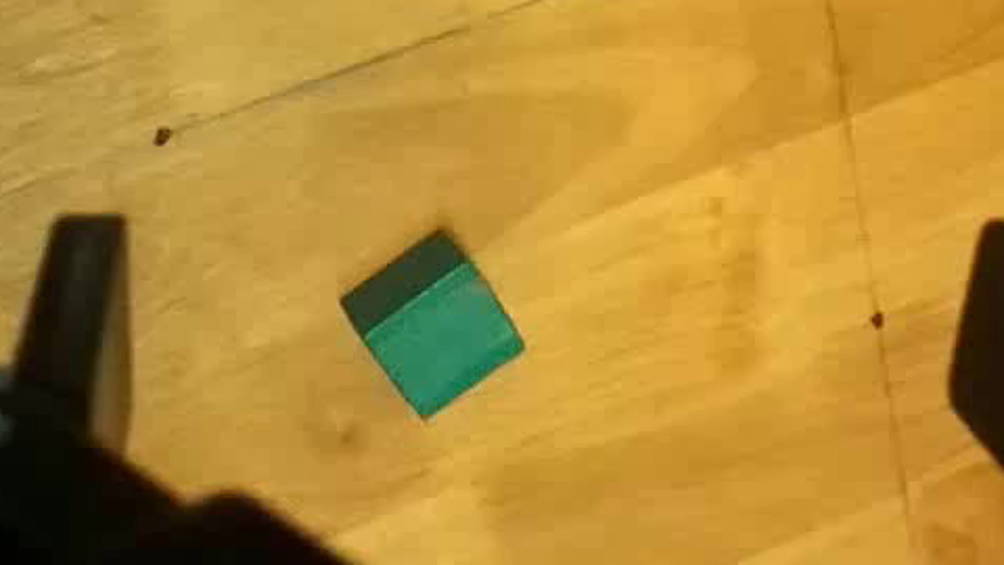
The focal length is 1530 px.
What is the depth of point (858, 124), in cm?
48.9
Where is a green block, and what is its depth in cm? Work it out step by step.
Location: (431, 325)
Opposite edges: (391, 264), (476, 384)
Apparent size = √((476 - 391)² + (384 - 264)²) = 147 px
Actual size ≈ 4.6 cm
Depth = focal length × actual size / apparent size = 1530 × 4.6 / 147 = 47.9 cm
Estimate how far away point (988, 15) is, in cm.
48.8
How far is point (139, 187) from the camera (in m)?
0.445
